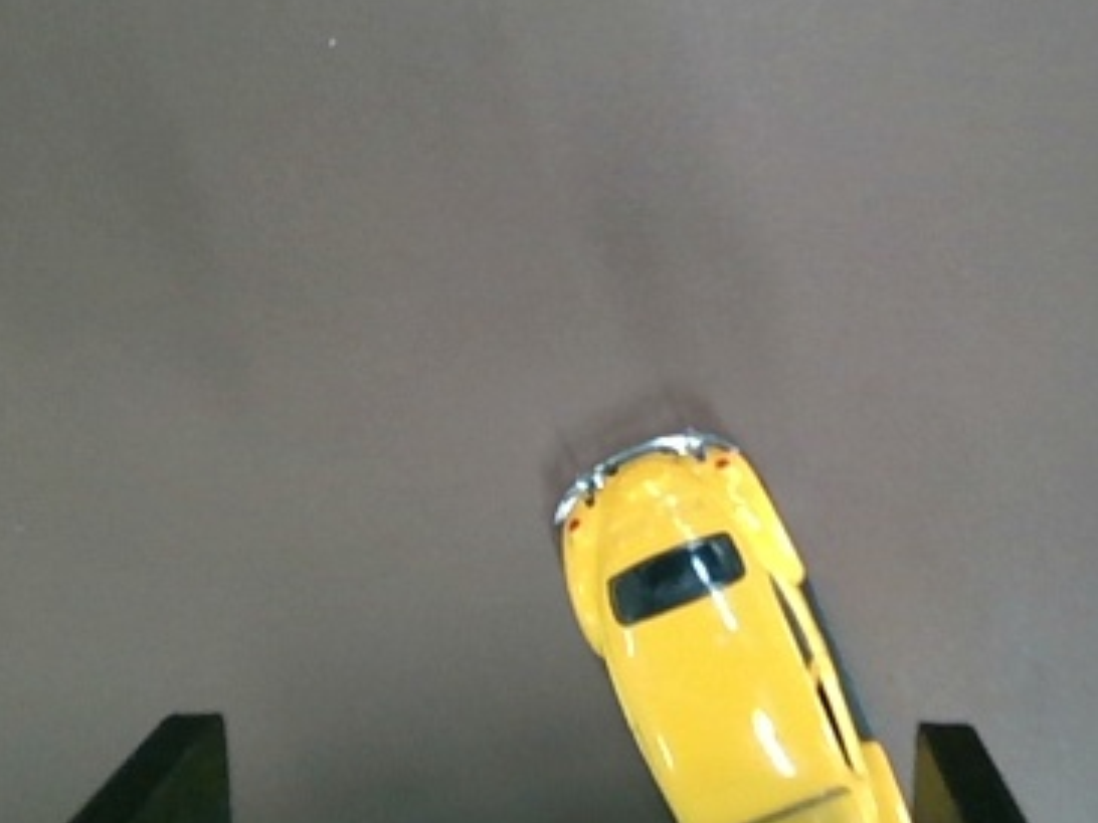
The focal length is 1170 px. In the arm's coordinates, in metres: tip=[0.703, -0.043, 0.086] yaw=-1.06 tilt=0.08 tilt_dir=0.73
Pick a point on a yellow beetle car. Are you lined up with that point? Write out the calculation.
Yellow beetle car: at (695, 607)
Spot straight below the gripper: (607, 616)
Offset right in the image ≈ 0.017 m
Offset up in the image ≈ 0.002 m
Image right, in the arm's axes = (cos(yaw), sin(yaw)) = (cos(-1.06), sin(-1.06)) = (0.489, -0.872)
Image up, in the arm's axes = (-sin(yaw), cos(yaw)) = (0.872, 0.489)
Move = offset right × image right + offset up × image up = 0.017 × (0.489, -0.872) + 0.002 × (0.872, 0.489) = (0.010, -0.014) m
Target = tip + move = (0.703, -0.043) + (0.010, -0.014) = (0.713, -0.057) m
Length of the move = √(0.010² + (-0.014)²) = 0.017 m
Lined up (within 0.02 m)? 0.017 < 0.02, so yes
